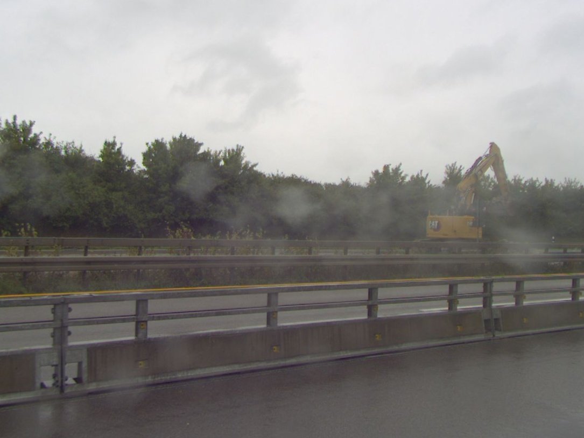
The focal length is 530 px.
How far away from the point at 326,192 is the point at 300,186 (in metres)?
4.17

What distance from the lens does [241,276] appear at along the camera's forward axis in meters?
14.2

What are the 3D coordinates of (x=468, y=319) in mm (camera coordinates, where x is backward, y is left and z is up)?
(-7658, -2398, -1337)

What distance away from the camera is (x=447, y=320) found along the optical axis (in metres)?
7.38

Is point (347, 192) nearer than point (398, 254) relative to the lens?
No

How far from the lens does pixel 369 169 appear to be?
184ft

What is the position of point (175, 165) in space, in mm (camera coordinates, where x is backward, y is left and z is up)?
(-38937, 8768, 3816)

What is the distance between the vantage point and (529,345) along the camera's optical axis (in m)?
9.29

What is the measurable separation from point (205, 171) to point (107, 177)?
8.12m

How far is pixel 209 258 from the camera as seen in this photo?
13574 millimetres

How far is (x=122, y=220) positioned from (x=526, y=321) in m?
31.7

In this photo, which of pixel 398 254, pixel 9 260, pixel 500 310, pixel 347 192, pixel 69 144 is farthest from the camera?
pixel 347 192

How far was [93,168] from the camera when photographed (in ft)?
121

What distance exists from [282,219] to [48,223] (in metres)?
18.4

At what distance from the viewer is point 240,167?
43.7m

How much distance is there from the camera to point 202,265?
13867 millimetres

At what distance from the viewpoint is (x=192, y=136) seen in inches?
1632

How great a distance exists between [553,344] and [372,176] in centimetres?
4812

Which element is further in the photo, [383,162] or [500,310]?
[383,162]

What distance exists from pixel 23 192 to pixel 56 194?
2.22 m

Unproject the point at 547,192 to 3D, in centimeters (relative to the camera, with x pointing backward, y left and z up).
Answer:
(-6947, -3101, 309)

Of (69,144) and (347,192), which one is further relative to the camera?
(347,192)

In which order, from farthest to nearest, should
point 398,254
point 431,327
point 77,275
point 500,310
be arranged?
point 398,254
point 77,275
point 500,310
point 431,327
